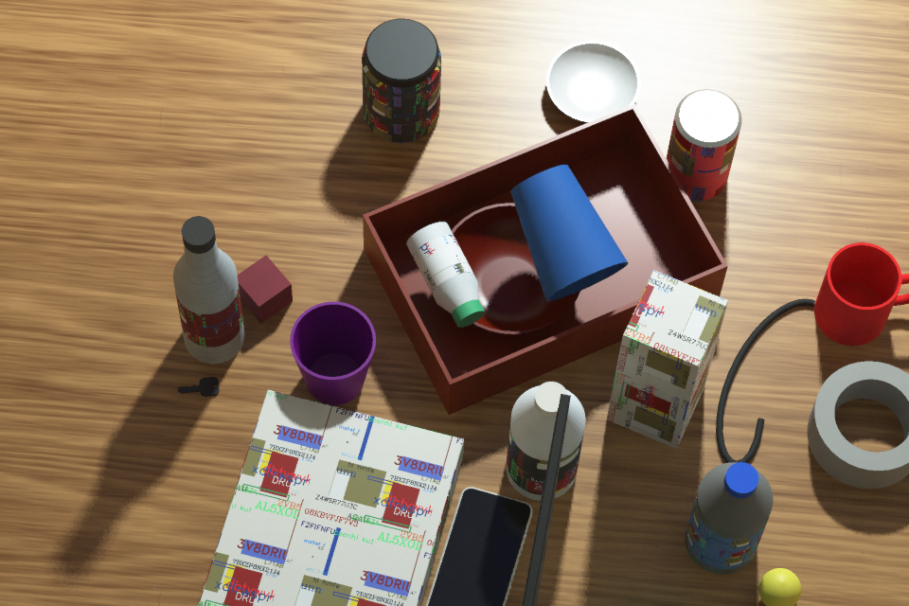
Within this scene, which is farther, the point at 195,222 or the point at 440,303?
the point at 440,303

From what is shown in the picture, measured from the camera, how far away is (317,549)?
7.748 feet

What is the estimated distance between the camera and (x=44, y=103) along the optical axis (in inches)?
103.15

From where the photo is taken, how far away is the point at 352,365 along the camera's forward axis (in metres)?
2.497

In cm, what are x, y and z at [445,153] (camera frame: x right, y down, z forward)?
(-0.9, -15.3, 260.5)

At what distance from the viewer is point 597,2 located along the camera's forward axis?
2687 millimetres

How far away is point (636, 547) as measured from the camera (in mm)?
2426

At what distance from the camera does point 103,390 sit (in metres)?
2.484

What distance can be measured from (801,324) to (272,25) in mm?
637

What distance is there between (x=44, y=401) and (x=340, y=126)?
42.0 cm

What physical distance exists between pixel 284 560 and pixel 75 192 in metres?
0.473

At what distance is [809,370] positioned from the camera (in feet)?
8.233

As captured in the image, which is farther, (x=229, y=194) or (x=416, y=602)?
(x=229, y=194)

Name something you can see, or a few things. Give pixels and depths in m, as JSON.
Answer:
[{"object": "bottle", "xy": [447, 272], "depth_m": 2.450}, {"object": "can", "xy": [704, 142], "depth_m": 2.478}]

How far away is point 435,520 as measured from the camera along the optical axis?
7.797 ft

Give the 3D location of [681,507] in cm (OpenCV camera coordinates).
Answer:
(21.9, 19.8, 244.5)

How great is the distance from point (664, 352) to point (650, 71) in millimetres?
457

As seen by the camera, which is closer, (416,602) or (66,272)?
(416,602)
